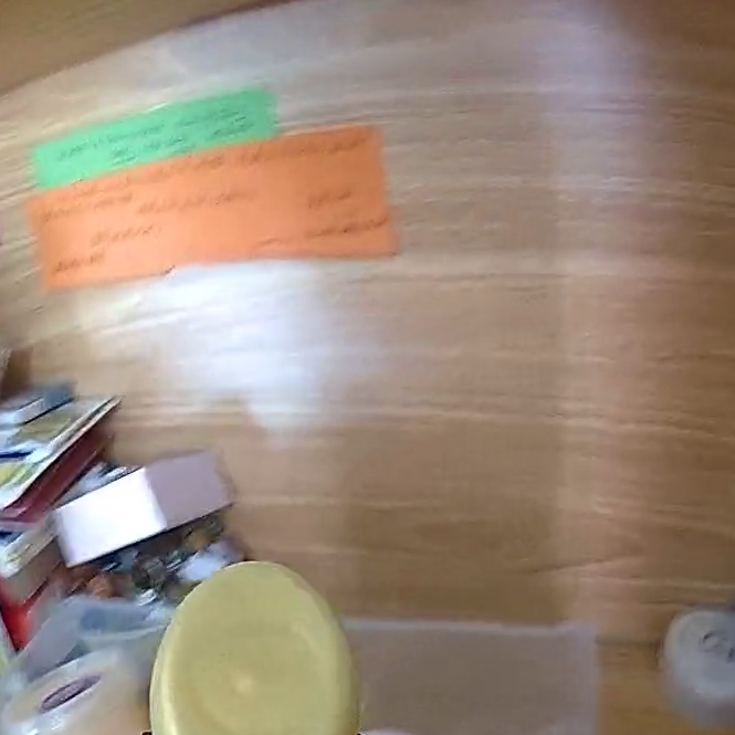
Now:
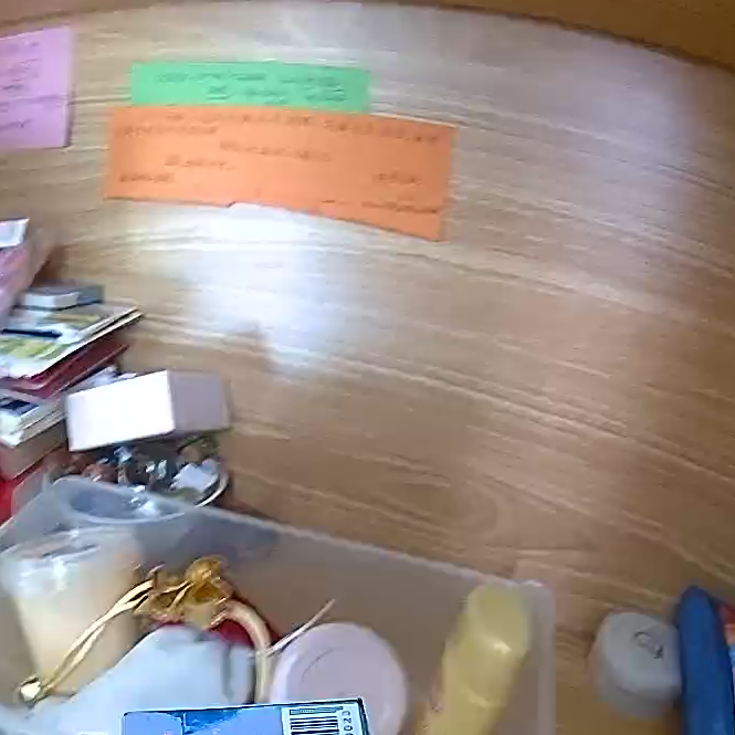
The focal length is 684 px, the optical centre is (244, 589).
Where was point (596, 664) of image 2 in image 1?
[666, 677]
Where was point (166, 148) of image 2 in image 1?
[89, 227]
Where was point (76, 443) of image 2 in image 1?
[74, 559]
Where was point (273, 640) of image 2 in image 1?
out of view
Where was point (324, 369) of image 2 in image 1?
[314, 421]
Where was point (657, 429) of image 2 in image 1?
[683, 407]
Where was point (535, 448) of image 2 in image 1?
[554, 457]
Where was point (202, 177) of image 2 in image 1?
[133, 249]
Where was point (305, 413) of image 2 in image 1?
[304, 472]
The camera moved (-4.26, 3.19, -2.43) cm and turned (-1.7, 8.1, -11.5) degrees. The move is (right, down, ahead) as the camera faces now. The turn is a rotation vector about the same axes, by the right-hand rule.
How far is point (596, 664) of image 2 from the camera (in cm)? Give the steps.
Same point in image 1: (666, 677)
Lens distortion: too large to triangulate
Estimated depth ≈ 35.4 cm
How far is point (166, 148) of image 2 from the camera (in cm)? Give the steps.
Same point in image 1: (89, 227)
Lens distortion: too large to triangulate
Estimated depth ≈ 33.8 cm
